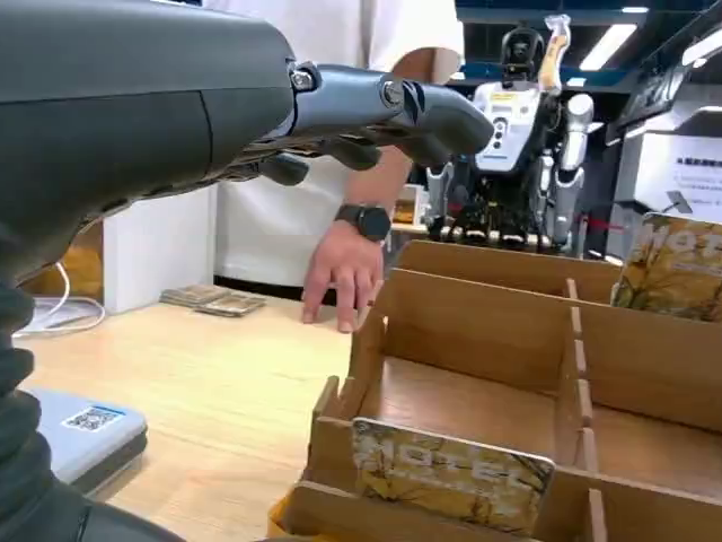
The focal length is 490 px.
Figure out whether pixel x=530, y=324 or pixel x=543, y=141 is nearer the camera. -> pixel x=530, y=324
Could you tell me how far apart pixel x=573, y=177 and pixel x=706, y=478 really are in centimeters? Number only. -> 197.1
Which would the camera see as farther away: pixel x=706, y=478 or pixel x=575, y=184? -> pixel x=575, y=184
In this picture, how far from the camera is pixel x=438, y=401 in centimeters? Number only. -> 25.0
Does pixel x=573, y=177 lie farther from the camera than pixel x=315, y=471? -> Yes.
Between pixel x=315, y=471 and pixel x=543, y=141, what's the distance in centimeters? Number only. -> 213.9
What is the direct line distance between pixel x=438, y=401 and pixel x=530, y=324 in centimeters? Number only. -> 6.1
